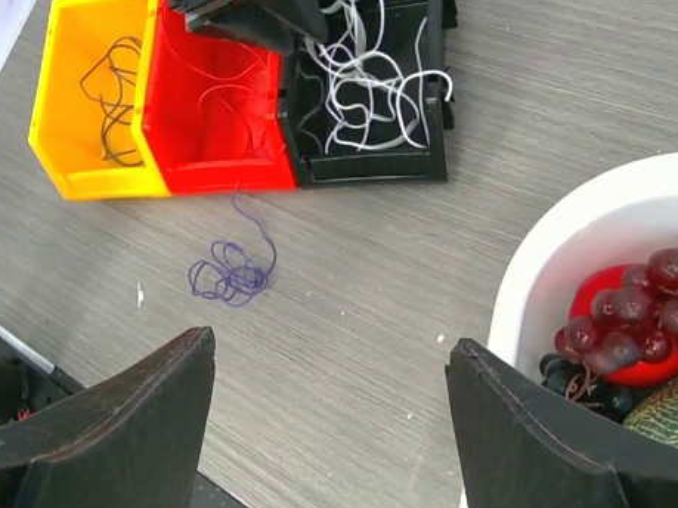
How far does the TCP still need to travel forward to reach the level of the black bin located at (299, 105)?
30.1 centimetres.
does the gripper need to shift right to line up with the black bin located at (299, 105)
No.
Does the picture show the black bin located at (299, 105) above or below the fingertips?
Above.
